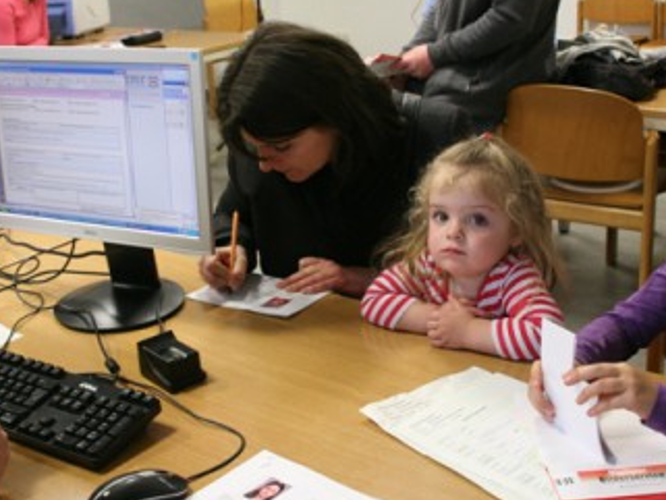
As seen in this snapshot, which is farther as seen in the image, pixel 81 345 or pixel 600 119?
pixel 600 119

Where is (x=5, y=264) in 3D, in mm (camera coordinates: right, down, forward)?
(-674, 29, 1986)

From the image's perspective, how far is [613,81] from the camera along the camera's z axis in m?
3.22

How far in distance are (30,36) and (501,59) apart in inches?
93.4

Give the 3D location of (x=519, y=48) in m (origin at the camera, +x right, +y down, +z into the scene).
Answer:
(0.62, -0.66, 3.13)

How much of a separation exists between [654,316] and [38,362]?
3.15ft

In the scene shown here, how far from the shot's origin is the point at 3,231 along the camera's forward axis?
2.17m

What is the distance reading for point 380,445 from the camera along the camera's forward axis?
1.27 m

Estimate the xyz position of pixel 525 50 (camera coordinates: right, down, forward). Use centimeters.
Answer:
(64, -66, 314)

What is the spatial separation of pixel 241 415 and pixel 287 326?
299 millimetres

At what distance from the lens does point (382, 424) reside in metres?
1.31

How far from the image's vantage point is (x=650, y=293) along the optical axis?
154 centimetres

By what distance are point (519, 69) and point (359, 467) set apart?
2197 millimetres

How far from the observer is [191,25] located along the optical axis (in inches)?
258

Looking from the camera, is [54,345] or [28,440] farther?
[54,345]

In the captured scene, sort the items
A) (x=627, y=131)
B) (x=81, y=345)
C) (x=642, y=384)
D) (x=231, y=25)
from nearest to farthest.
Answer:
(x=642, y=384)
(x=81, y=345)
(x=627, y=131)
(x=231, y=25)

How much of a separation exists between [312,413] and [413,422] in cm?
15

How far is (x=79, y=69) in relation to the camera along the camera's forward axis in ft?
5.17

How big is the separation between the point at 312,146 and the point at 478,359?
1.71 ft

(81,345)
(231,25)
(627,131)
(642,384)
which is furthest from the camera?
(231,25)

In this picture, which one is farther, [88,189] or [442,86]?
[442,86]

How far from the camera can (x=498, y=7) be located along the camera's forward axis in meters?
3.04

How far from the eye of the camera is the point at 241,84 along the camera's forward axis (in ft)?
5.59
